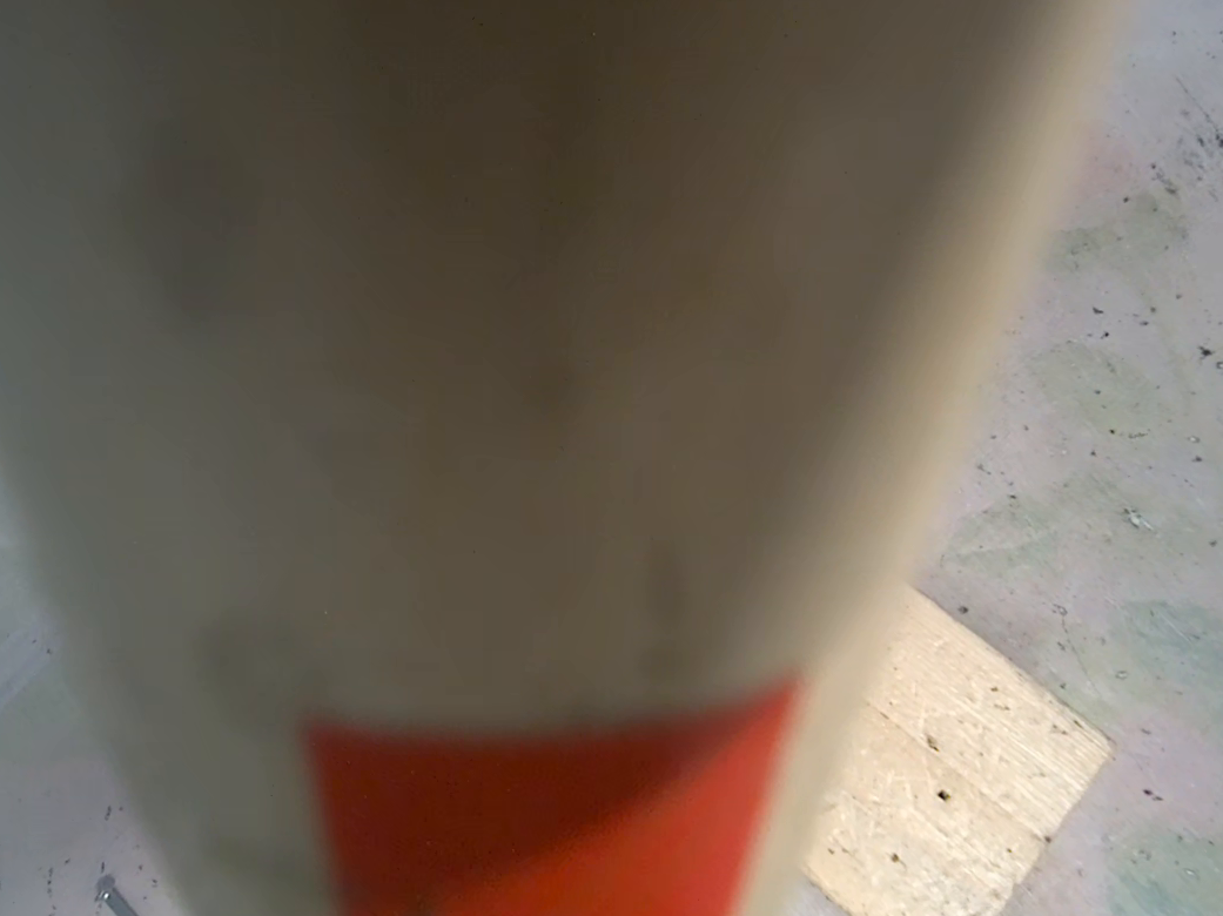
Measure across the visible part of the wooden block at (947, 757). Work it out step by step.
Physical span: about 7.5 cm
Opposite edges: (842, 906), (1013, 666)
Span in pixels = sqrt((1013 - 842)^2 + (906 - 666)^2) = 295 px
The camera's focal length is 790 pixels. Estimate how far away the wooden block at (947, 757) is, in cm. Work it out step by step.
Depth = focal length * physical span / span in pixels = 790 * 7.5 / 295 = 20.1 cm
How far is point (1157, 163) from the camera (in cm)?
26.9
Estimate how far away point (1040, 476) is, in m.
0.257
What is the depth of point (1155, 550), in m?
0.249
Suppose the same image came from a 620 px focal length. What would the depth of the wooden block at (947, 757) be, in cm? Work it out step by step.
Depth = focal length * physical span / span in pixels = 620 * 7.5 / 295 = 15.8 cm
